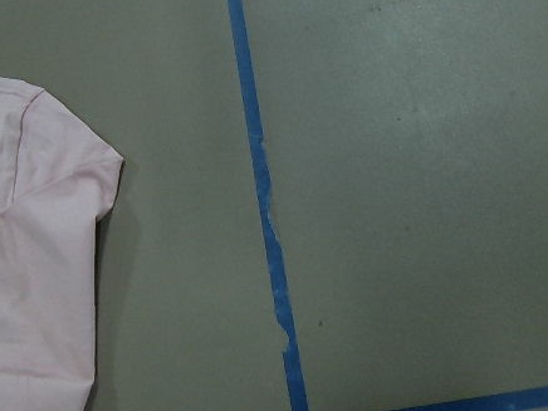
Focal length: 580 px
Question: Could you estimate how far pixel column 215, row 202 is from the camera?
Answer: Around 371 mm

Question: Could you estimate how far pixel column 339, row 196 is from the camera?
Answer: Around 350 mm

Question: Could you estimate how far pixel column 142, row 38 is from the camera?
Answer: Around 411 mm

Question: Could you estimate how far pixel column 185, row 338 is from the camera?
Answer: Around 358 mm

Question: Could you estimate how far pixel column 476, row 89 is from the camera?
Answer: Around 342 mm

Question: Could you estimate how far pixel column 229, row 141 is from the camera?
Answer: Around 377 mm

